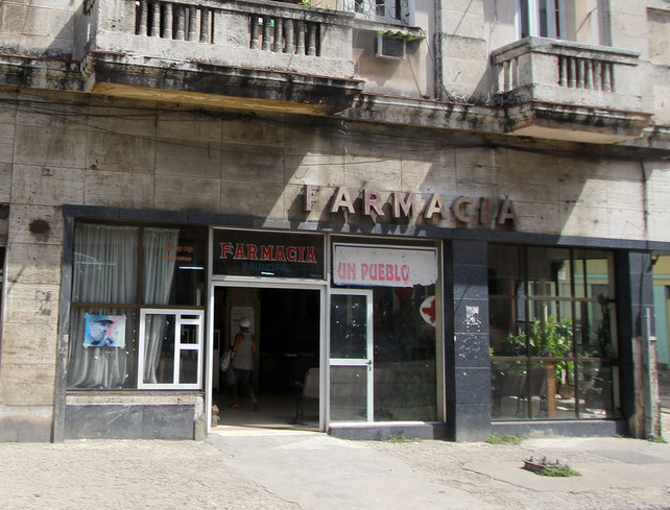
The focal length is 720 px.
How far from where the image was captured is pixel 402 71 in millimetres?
11171

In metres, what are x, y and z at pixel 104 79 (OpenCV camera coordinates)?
(-2.85, -2.17, 9.02)

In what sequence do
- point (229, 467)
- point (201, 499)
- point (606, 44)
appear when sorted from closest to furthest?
point (201, 499), point (229, 467), point (606, 44)

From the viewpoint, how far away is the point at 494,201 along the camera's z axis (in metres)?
11.4

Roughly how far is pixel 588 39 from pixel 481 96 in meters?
2.53

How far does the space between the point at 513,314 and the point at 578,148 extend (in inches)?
119

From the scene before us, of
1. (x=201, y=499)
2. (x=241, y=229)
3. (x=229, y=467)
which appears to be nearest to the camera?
(x=201, y=499)

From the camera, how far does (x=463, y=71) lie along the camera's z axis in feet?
37.5

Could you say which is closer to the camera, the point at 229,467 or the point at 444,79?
the point at 229,467

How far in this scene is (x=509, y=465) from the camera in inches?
372

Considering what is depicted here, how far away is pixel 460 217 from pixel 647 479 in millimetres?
4550

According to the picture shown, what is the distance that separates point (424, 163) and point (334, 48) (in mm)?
2257

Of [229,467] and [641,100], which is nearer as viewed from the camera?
[229,467]

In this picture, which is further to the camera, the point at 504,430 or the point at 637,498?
the point at 504,430

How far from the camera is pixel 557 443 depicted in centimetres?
1107

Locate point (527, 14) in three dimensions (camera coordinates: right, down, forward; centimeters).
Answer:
(332, -415, 1229)

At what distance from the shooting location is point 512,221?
1144cm

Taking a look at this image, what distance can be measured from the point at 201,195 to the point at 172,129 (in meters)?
0.99

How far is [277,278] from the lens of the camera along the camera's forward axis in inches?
417

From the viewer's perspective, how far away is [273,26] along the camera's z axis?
9.98 metres

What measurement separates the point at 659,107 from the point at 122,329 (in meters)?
9.73

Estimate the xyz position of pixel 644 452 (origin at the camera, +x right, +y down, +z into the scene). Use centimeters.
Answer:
(475, 303, 1079)

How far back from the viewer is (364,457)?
9.45 metres
